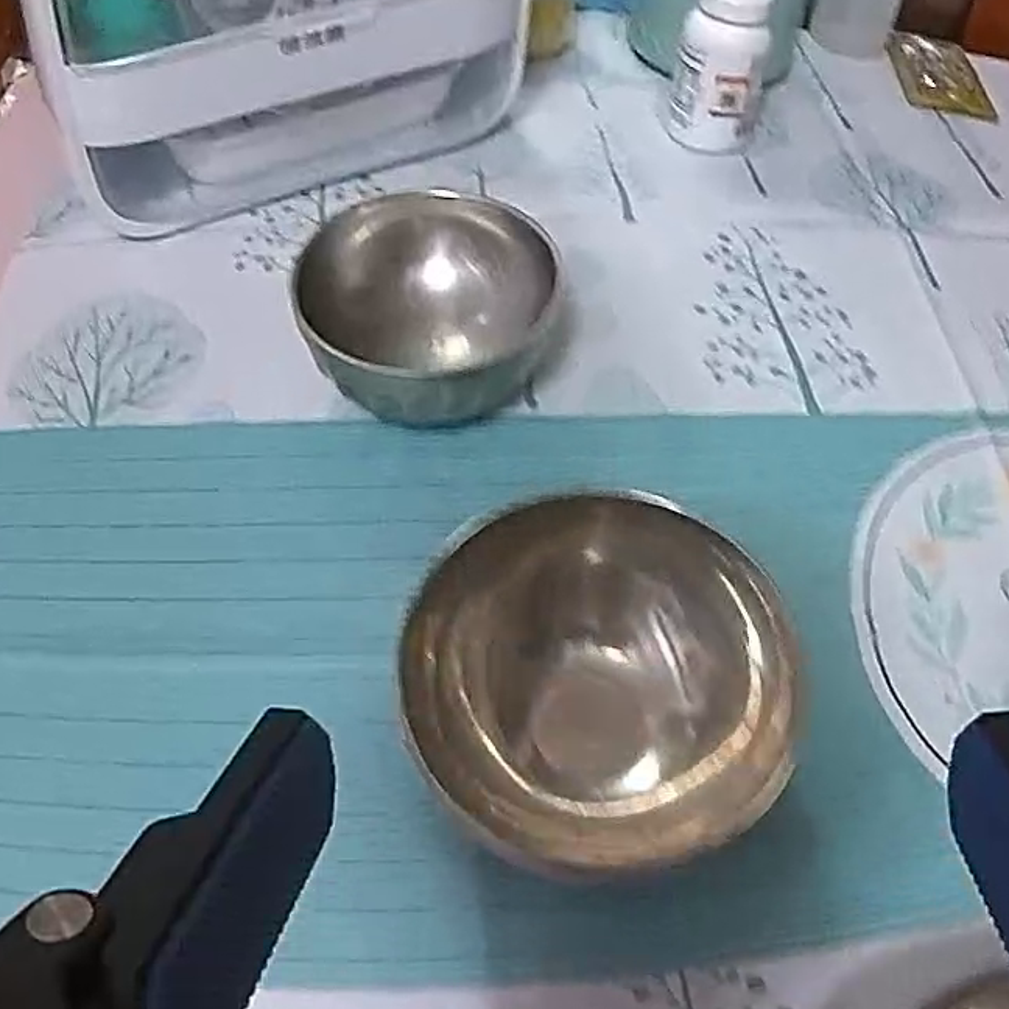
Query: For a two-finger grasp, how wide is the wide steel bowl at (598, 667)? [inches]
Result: 4.7
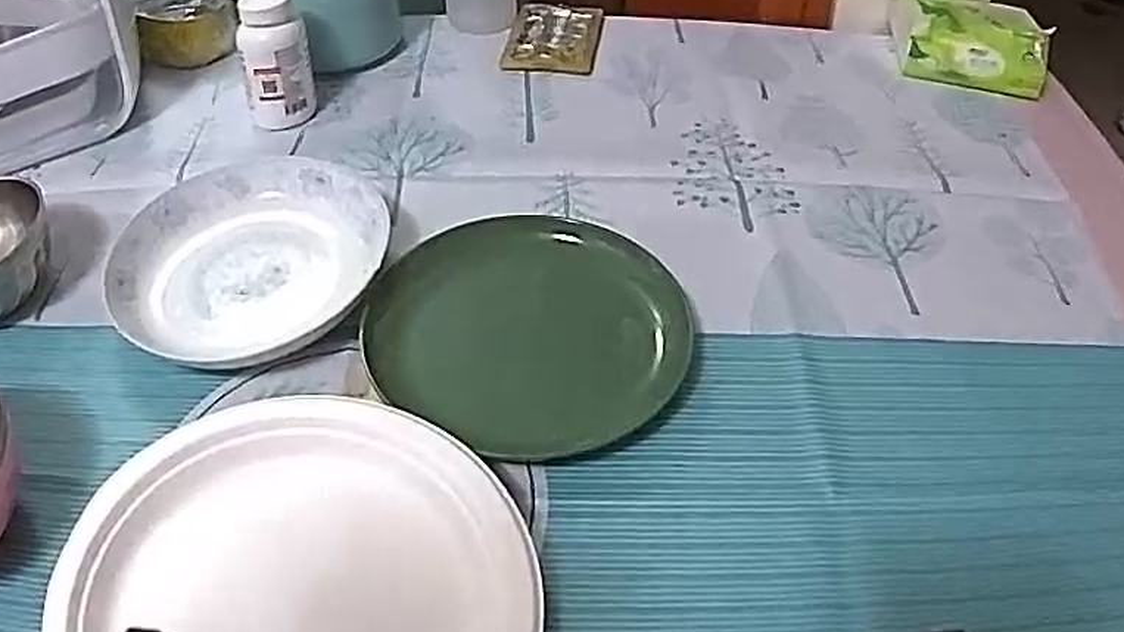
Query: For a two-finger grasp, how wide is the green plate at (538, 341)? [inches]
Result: 7.0
